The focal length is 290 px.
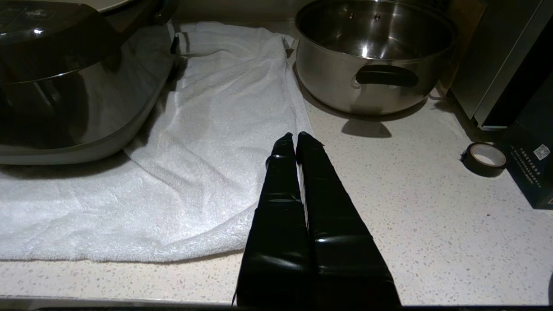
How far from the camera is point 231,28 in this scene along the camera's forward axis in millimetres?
625

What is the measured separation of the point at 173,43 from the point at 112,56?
8.10 inches

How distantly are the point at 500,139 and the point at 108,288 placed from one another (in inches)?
20.78

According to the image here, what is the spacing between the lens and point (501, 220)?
1.119ft

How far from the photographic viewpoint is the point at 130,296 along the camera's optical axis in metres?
0.281

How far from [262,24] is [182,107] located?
0.314 m

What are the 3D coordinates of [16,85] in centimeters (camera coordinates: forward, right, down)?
(27.0, -24.4, -6.6)

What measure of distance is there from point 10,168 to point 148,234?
0.782 ft

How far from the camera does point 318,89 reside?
0.460 meters

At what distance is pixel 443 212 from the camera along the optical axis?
34.8cm

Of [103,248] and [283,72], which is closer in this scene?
[103,248]

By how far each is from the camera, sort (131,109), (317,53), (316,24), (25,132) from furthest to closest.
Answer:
(316,24) → (317,53) → (131,109) → (25,132)

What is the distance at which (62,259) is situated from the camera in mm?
305

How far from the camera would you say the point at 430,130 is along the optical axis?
1.463 feet

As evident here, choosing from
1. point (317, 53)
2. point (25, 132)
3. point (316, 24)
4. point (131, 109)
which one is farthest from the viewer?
point (316, 24)

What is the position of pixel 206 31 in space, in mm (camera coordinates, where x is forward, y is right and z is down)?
(615, -149, -262)

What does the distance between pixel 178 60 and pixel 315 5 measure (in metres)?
0.274

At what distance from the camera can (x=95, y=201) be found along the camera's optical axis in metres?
0.351

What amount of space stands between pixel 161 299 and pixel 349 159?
0.282 meters

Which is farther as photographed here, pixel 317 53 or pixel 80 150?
pixel 317 53

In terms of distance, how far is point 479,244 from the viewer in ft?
1.050

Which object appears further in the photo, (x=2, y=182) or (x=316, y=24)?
(x=316, y=24)

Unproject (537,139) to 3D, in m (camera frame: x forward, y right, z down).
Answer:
(0.354, 0.320, -0.019)
